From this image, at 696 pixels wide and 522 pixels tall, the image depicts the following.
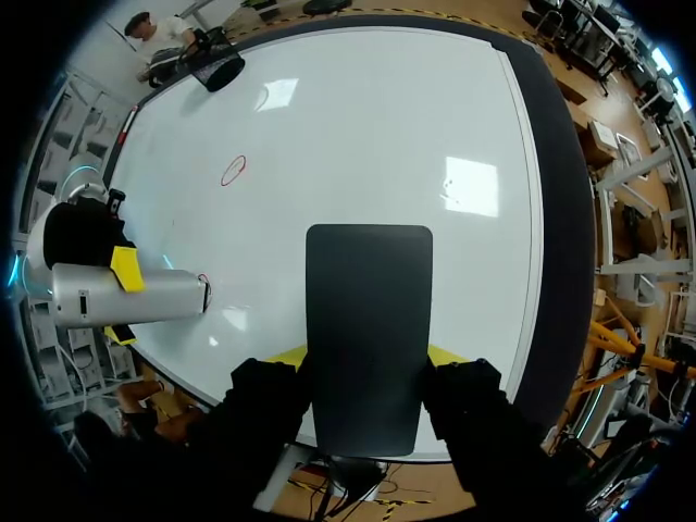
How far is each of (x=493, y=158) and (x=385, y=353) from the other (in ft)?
0.707

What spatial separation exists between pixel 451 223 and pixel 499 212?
5.3 centimetres

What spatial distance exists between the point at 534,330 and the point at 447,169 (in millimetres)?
185

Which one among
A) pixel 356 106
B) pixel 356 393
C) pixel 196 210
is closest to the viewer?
pixel 356 393

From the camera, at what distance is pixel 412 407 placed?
0.286ft

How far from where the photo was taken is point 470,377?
6.8cm

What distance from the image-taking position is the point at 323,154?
211 mm

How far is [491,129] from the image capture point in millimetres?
190

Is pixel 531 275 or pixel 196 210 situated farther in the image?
pixel 196 210

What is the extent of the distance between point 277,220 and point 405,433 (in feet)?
0.677

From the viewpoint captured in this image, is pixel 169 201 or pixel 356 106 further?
pixel 169 201

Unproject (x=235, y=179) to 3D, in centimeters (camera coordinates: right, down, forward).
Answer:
(-14.6, -9.4, 22.5)

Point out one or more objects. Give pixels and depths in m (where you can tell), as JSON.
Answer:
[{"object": "probe", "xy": [143, 296]}, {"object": "black eraser", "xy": [367, 326], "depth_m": 0.088}]

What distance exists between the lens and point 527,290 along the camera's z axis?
0.591ft

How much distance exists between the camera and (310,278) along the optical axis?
89mm

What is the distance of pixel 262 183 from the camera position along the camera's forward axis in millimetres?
219

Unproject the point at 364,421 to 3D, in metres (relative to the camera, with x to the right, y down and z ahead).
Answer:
(0.002, 0.074, 0.087)

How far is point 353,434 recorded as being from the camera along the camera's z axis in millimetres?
87
